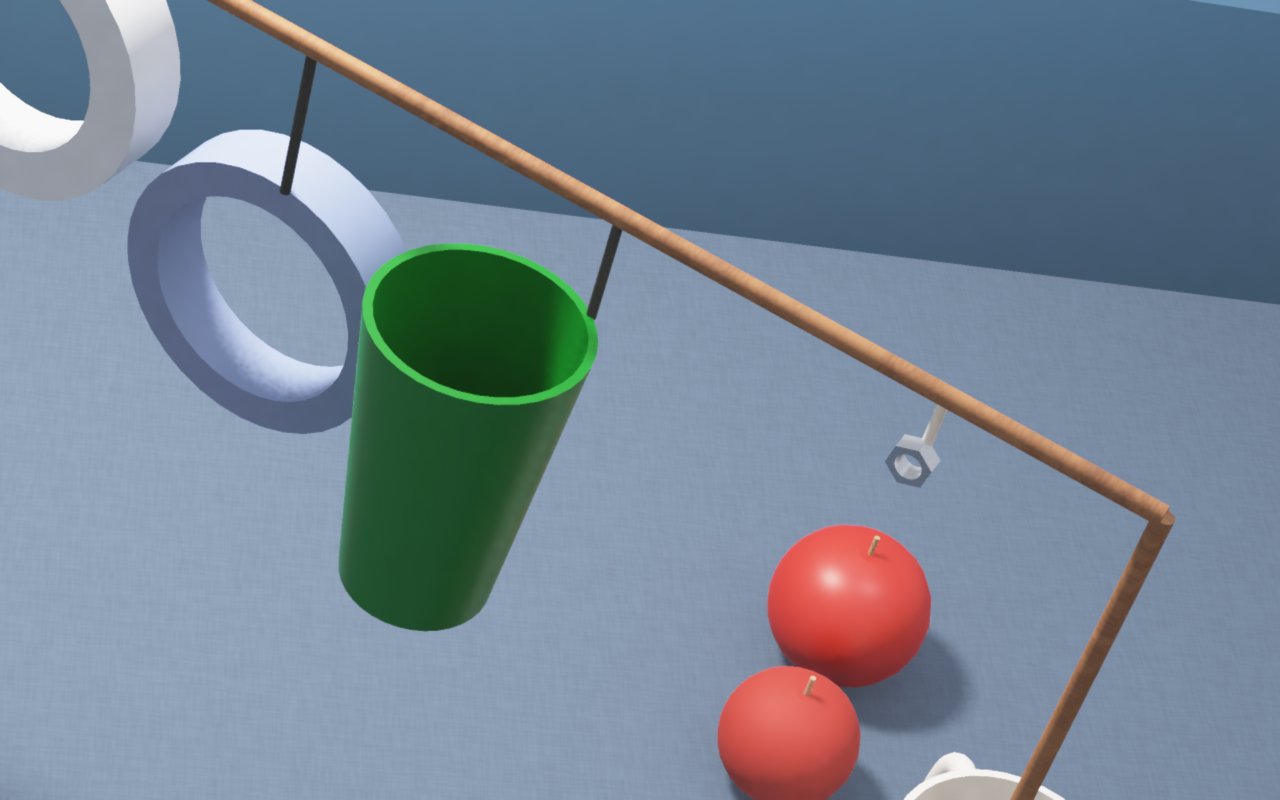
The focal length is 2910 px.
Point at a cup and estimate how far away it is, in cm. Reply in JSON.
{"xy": [446, 445], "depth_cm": 85.4}
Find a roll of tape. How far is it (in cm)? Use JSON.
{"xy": [201, 309], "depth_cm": 98.4}
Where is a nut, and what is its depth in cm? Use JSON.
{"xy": [905, 468], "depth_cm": 84.7}
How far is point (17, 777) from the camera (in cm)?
115.4
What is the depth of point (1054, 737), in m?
0.87
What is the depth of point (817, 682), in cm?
122.0
